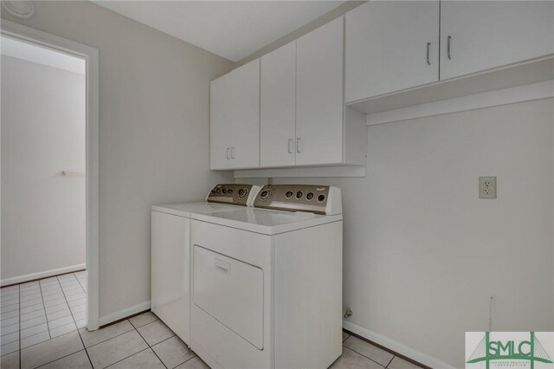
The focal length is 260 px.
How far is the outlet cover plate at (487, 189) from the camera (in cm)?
139.4
